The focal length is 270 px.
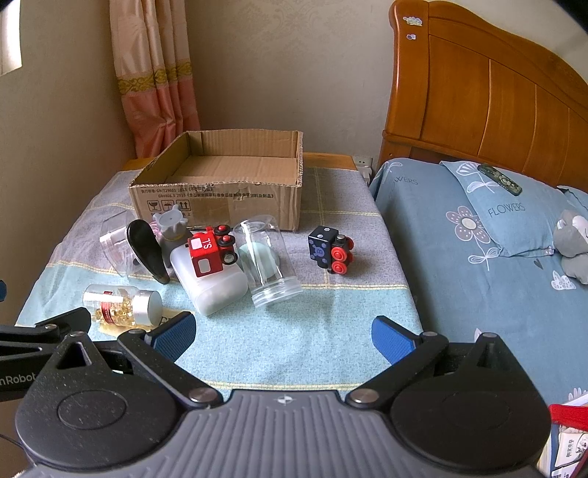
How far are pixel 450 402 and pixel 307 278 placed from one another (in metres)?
0.29

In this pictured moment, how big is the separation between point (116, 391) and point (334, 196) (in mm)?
471

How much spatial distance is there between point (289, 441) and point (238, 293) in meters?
0.27

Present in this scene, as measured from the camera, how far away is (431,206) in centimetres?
66.1

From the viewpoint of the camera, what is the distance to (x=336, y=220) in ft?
1.41

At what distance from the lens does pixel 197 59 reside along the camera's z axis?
2.814ft

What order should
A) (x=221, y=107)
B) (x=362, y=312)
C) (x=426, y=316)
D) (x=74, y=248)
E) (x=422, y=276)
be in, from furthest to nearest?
(x=221, y=107) > (x=422, y=276) > (x=426, y=316) > (x=74, y=248) > (x=362, y=312)

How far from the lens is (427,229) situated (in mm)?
589

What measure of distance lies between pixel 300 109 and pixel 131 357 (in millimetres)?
1099

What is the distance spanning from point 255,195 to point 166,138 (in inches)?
24.52

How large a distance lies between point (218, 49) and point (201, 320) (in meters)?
1.03

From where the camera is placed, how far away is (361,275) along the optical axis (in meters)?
0.35

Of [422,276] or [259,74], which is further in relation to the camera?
[259,74]

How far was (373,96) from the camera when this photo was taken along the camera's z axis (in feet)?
2.97

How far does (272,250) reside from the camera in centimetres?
29.7

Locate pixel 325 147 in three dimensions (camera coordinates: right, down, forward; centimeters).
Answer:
(17.1, -44.0, 108.9)

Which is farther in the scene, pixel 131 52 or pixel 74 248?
pixel 131 52

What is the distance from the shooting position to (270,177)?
19.60 inches

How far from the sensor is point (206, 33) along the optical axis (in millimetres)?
782

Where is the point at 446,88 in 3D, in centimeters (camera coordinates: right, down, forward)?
(54.2, -54.8, 67.7)

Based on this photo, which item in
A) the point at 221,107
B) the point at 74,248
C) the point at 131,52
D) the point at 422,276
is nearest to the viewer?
the point at 74,248

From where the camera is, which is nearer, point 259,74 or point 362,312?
point 362,312

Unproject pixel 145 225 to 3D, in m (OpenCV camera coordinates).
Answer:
(-0.171, -0.032, 0.305)
